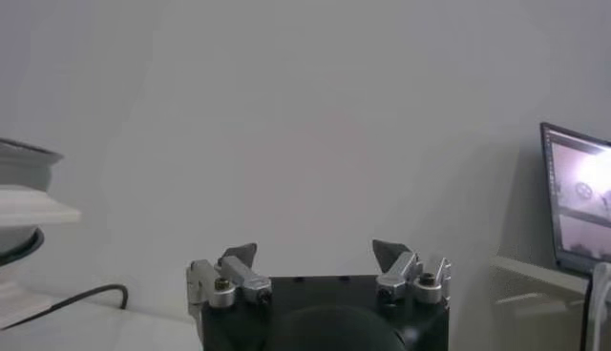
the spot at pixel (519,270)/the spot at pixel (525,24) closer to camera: spot at pixel (519,270)
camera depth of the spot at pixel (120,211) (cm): 49.0
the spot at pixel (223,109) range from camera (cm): 51.7
